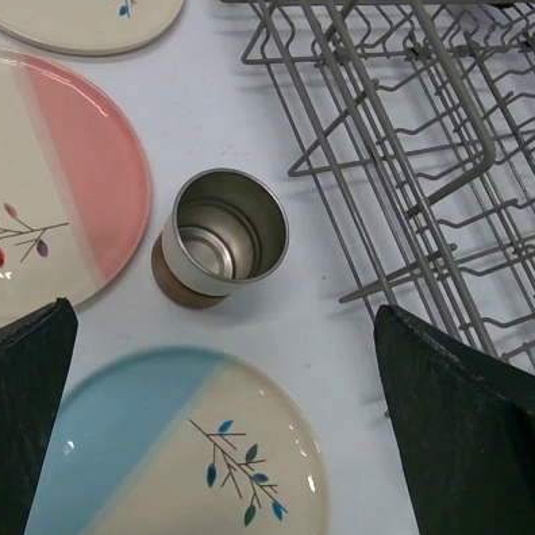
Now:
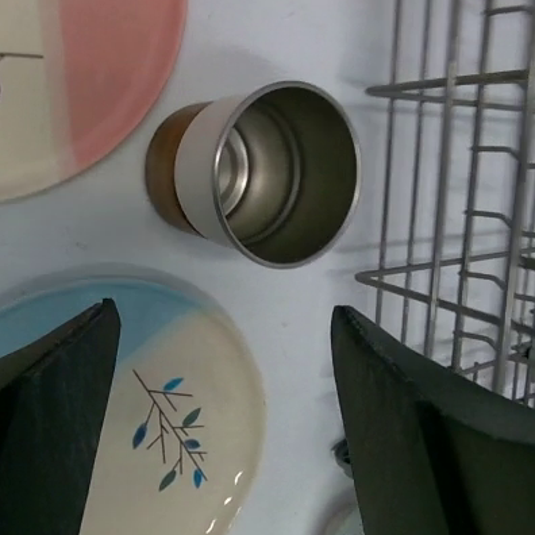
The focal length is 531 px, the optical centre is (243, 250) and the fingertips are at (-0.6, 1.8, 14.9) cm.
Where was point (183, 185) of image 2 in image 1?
[182, 276]
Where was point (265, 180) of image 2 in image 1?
[239, 248]
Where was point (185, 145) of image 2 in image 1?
[165, 248]
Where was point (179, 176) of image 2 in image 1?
[175, 271]
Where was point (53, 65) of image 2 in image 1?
[75, 225]
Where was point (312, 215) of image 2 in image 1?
[271, 248]
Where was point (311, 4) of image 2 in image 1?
[233, 143]
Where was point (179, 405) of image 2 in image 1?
[237, 444]
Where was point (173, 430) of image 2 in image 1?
[239, 467]
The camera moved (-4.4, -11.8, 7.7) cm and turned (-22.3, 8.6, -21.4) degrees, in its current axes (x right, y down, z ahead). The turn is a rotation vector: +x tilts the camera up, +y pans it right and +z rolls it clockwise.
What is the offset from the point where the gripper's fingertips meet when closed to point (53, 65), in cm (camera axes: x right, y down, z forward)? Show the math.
Match in image 1: (75, 225)
Lens distortion: small
Without the rotation = (75, 225) rotated by (22.3, -8.6, 21.4) degrees = (23, -95)
Disparity in y = -95 − 65 = -160 px
Pixels from centre = -95 − 250 = -345 px
Depth = (focal length × move down − pixels from centre × move ahead) / disparity = (531 × (-11.8) − (-345) × 7.7) / (-160) = (-6265.8 − (-2656.5)) / (-160) = -3609.3 / (-160) = 22.6 cm
Right of the camera ≈ -8.2 cm
Down from the camera ≈ -8.0 cm
From the fingertips = (right, down, depth) − fingertips = (-8.2, -8.0, 22.6) − (-0.6, 1.8, 14.9) = (-7.6, -9.8, 7.7) cm
Between the fingers? no
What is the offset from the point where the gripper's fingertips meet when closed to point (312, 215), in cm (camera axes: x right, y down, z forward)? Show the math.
Match in image 1: (271, 248)
Lens distortion: small
Without the rotation = (271, 248) rotated by (22.3, -8.6, 21.4) degrees = (231, 30)
Disparity in y = 30 − 215 = -185 px
Pixels from centre = 30 − 250 = -220 px
Depth = (focal length × move down − pixels from centre × move ahead) / disparity = (531 × (-11.8) − (-220) × 7.7) / (-185) = (-6265.8 − (-1694)) / (-185) = -4571.8 / (-185) = 24.7 cm
Right of the camera = (x − centre x) × depth / focal length = (312 − 243) × 24.7 / 531 = 3.2 cm
Down from the camera = (y − centre y) × depth / focal length = (215 − 250) × 24.7 / 531 = -1.6 cm
From the fingertips = (right, down, depth) − fingertips = (3.2, -1.6, 24.7) − (-0.6, 1.8, 14.9) = (3.8, -3.4, 9.8) cm
Between the fingers? no
